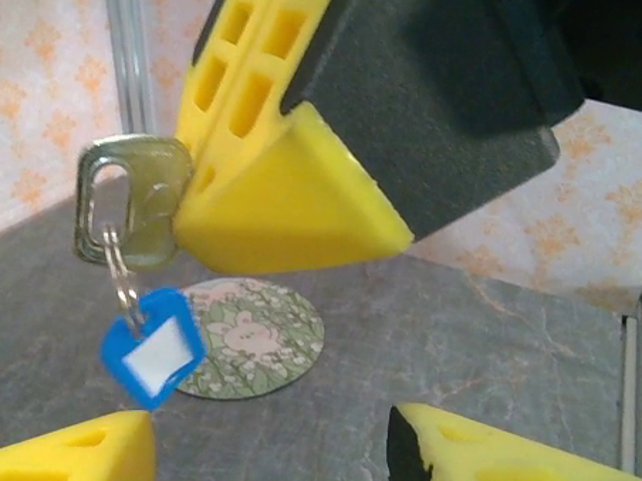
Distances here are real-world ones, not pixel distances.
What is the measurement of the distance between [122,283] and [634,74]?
0.319 ft

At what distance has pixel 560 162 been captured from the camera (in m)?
0.647

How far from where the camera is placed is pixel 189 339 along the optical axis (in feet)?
0.357

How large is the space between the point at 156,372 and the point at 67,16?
0.769 meters

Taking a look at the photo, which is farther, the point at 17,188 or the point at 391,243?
the point at 17,188

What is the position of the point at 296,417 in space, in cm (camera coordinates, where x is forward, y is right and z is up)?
(46.6, -2.1, -14.7)

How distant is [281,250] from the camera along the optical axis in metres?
0.099

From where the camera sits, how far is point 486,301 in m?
0.625

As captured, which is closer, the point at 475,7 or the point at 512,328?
the point at 475,7

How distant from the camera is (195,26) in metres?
0.768

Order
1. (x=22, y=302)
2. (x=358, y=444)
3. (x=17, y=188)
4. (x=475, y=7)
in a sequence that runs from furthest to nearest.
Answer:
(x=17, y=188) > (x=22, y=302) > (x=358, y=444) > (x=475, y=7)

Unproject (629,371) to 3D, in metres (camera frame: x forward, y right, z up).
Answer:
(0.544, 0.282, -0.120)

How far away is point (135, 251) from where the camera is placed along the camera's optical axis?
3.83 inches

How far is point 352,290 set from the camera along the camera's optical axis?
0.628 meters

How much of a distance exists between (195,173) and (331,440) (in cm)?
39.1

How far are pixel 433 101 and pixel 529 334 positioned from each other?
1.772 ft

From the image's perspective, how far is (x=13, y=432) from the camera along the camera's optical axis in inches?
16.90

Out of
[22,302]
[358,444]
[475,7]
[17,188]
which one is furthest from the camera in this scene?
[17,188]

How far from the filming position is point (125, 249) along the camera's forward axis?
0.096 meters

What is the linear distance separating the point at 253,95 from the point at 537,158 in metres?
0.052

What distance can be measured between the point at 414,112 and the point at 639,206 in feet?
2.096

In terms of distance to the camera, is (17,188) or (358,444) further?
(17,188)

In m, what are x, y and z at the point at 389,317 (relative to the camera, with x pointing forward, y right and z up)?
(0.591, 0.070, -0.079)
